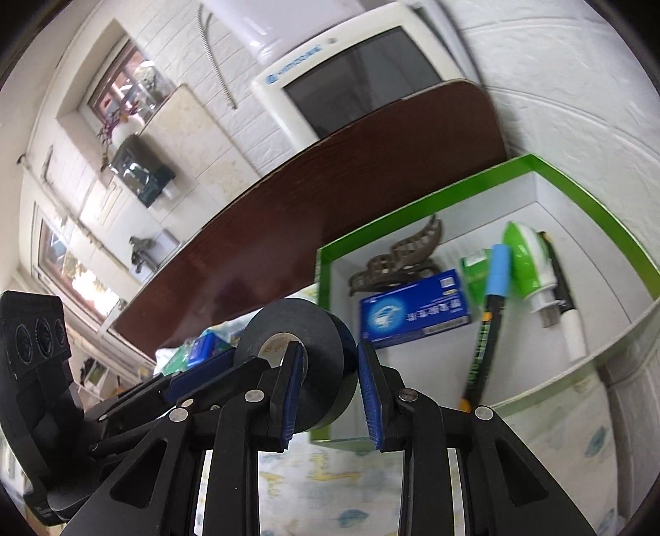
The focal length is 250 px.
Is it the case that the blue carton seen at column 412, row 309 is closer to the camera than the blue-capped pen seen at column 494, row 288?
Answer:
nope
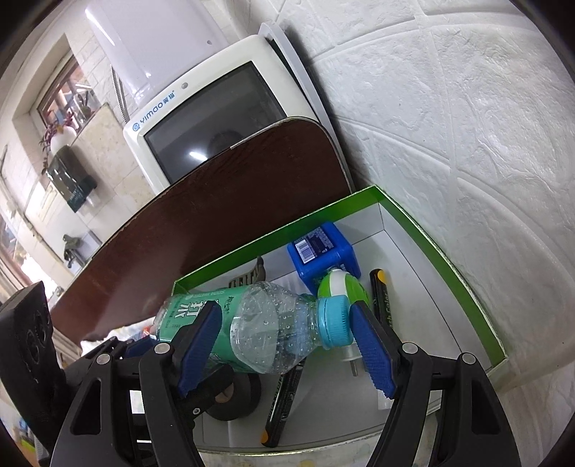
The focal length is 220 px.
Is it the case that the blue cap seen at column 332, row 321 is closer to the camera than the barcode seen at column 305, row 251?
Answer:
yep
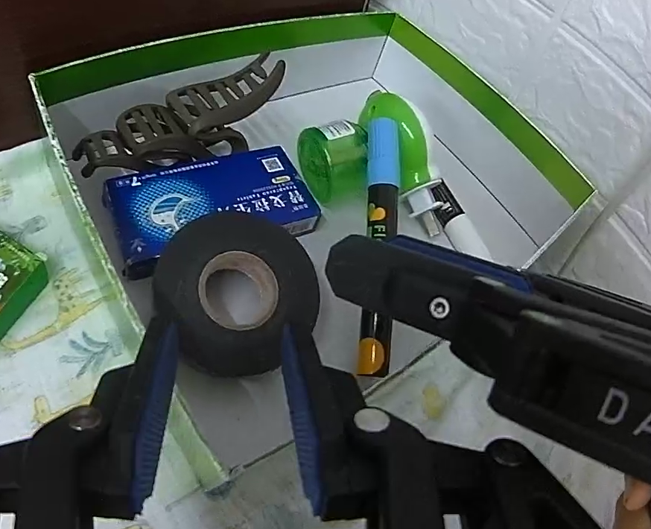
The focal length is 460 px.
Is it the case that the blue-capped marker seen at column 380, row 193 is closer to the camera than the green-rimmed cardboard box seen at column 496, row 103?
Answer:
yep
